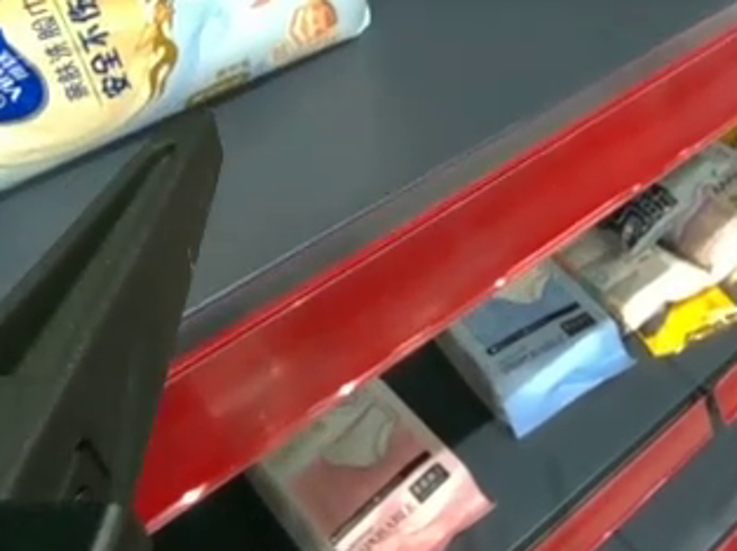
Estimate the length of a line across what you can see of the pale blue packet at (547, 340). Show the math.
Actual size ≈ 12.6 cm
Edges: (474, 389), (599, 306)
Size in pixels = sqrt((599 - 474)^2 + (389 - 306)^2) = 150 px
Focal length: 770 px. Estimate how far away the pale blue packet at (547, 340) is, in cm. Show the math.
Depth = focal length * actual size / size in pixels = 770 * 12.6 / 150 = 64.7 cm
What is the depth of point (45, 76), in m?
0.23
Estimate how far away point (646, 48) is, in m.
0.29
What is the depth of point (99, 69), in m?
0.24
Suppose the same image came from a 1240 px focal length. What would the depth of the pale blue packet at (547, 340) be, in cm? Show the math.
Depth = focal length * actual size / size in pixels = 1240 * 12.6 / 150 = 104.2 cm
